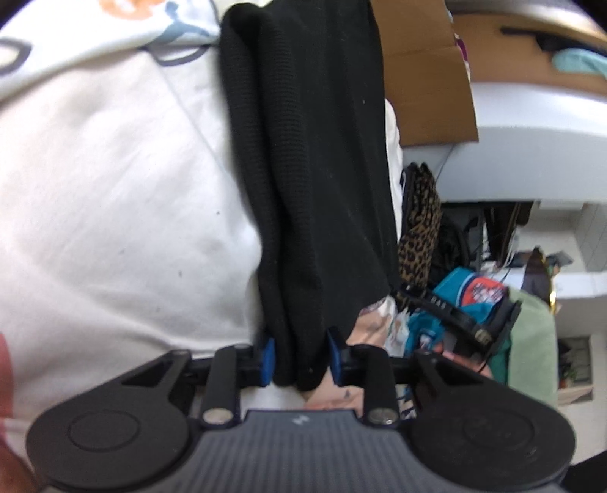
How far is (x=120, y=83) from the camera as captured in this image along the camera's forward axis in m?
0.07

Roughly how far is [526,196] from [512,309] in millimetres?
514

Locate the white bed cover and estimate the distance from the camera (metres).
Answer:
[113, 189], 0.074 metres

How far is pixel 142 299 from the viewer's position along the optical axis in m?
0.09

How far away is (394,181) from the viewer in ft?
1.64

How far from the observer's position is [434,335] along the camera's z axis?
0.63m

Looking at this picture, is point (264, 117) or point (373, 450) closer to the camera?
point (373, 450)

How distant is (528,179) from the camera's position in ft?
1.77

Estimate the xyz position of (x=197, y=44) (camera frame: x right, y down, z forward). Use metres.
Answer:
(-0.049, -0.108, 0.096)

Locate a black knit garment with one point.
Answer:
(311, 151)

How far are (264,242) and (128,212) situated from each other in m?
0.08

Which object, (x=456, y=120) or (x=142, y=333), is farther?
(x=456, y=120)

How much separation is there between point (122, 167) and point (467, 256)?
837 mm

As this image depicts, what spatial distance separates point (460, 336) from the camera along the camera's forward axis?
1.135 ft

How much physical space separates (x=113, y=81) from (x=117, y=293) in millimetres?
75

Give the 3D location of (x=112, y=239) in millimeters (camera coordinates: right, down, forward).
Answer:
(-60, -9, 76)

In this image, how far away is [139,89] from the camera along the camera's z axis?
7.6cm

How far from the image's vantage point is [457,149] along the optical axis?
1.854 ft

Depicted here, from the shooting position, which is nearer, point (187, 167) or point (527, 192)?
point (187, 167)
